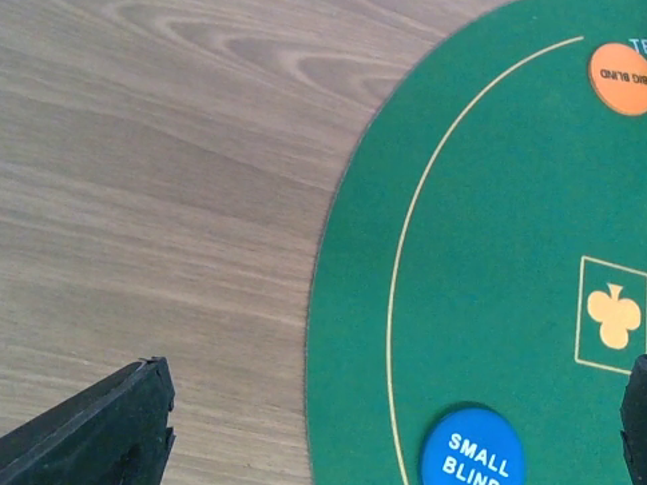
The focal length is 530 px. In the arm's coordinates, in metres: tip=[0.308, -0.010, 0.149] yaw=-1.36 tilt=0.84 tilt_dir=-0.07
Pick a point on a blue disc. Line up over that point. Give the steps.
Blue disc: at (471, 465)
Going straight down, the gripper lands at: (299, 394)
Gap right in the image ≈ 0.074 m
Gap up in the image ≈ -0.030 m
Image right, in the arm's axes = (cos(yaw), sin(yaw)) = (cos(-1.36), sin(-1.36)) = (0.209, -0.978)
Image up, in the arm's axes = (-sin(yaw), cos(yaw)) = (0.978, 0.209)
Move = gap right × image right + gap up × image up = 0.074 × (0.209, -0.978) + (-0.030) × (0.978, 0.209) = (-0.014, -0.079) m
Goal = tip + move = (0.308, -0.010) + (-0.014, -0.079) = (0.294, -0.089) m
Length of the move = √((-0.014)² + (-0.079)²) = 0.080 m
Lined up before the move (within 0.02 m)? 0.080 ≥ 0.02, so no
